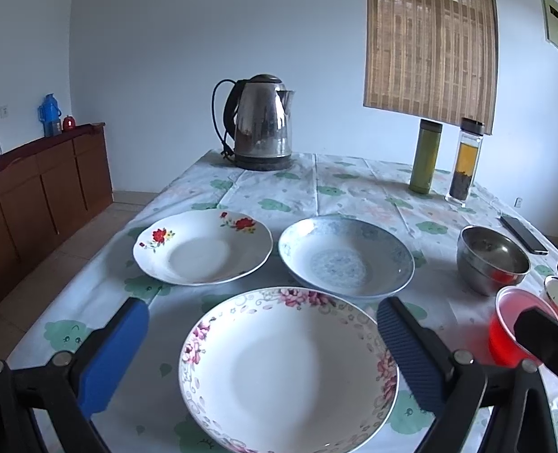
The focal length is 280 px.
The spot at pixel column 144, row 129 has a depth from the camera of 1.97 metres.
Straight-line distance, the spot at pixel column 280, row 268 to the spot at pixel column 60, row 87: 2.73 metres.
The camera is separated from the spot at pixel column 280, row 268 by 0.34 metres.
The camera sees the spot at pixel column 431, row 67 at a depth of 1.56 metres.
